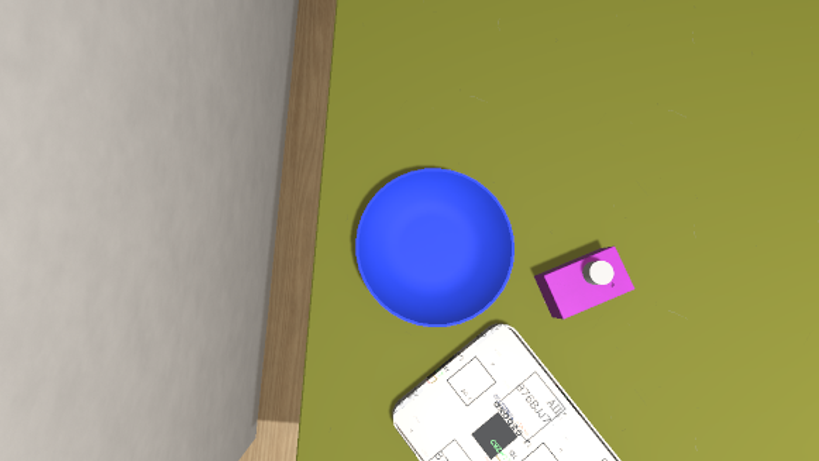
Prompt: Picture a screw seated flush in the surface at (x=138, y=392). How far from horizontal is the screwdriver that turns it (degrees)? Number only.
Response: 0

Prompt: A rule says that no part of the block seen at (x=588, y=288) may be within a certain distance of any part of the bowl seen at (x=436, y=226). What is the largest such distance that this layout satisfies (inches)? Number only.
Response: 1.3

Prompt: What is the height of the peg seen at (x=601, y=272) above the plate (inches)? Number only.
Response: 0.8

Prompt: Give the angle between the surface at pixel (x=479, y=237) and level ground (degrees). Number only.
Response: 28

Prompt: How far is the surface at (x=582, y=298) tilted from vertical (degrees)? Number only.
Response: 90

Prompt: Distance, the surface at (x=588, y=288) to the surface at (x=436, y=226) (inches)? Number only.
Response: 7.1

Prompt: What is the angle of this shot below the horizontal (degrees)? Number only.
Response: 83

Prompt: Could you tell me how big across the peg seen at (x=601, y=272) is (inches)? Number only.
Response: 1.0

